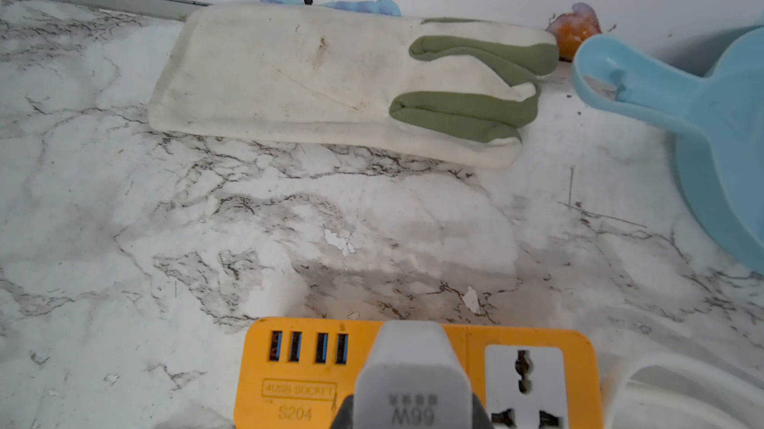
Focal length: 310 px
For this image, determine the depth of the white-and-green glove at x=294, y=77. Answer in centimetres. Approximately 20.4 cm.
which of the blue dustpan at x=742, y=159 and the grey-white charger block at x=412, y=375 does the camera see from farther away The blue dustpan is more distant.
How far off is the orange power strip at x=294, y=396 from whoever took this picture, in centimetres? Its depth is about 13.4 cm.
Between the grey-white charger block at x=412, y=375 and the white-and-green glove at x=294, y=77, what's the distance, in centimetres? Roughly 19.9 cm in a straight line.
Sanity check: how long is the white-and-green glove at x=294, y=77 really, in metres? 0.246 m or so.
